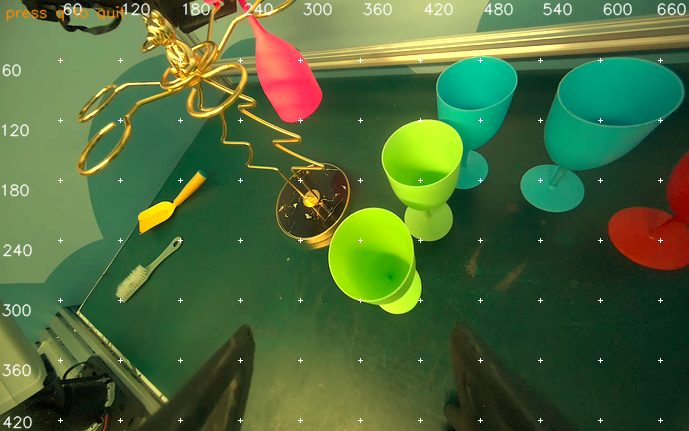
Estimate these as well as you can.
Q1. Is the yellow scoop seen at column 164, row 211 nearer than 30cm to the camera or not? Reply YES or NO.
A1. NO.

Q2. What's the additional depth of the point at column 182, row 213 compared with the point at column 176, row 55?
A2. 38.4cm.

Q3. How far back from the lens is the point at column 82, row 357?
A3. 50.5cm.

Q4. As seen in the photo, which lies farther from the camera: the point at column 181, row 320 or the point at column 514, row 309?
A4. The point at column 181, row 320.

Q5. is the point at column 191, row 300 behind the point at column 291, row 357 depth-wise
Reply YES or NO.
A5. YES.

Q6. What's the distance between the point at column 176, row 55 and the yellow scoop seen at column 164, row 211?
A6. 51.2cm.

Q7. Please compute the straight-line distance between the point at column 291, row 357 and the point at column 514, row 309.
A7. 31.7cm.

